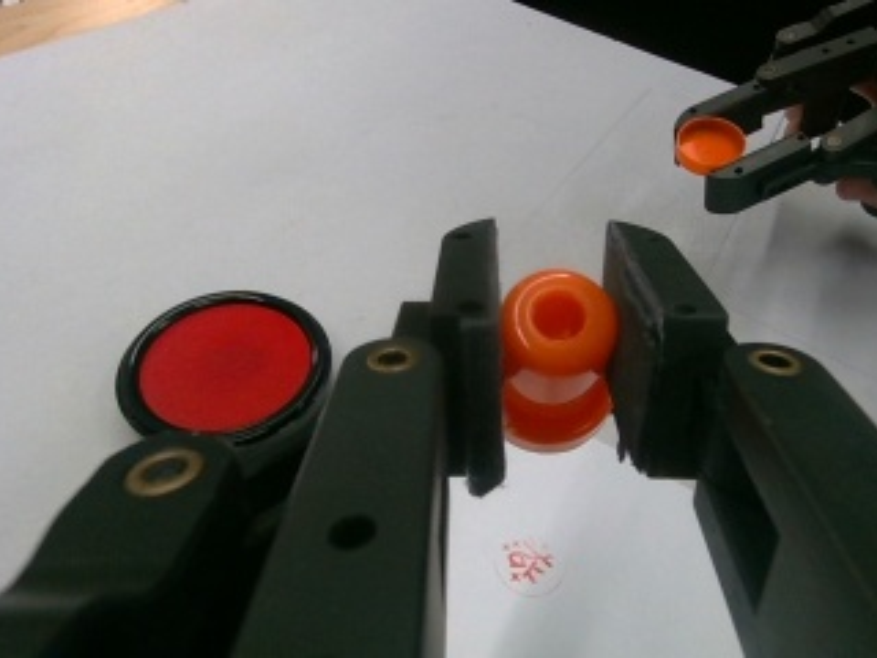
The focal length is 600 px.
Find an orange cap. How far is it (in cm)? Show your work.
Position in the image: (708, 138)
Edge pixels: (678, 145), (744, 145)
Span in pixels = 744 - 678 = 66 px
Physical span ≈ 2.6 cm
Depth = focal length × physical span / span in pixels = 600 × 2.6 / 66 = 23.6 cm
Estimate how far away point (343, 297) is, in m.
0.249
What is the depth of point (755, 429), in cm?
6.5
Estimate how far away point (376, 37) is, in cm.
40.8
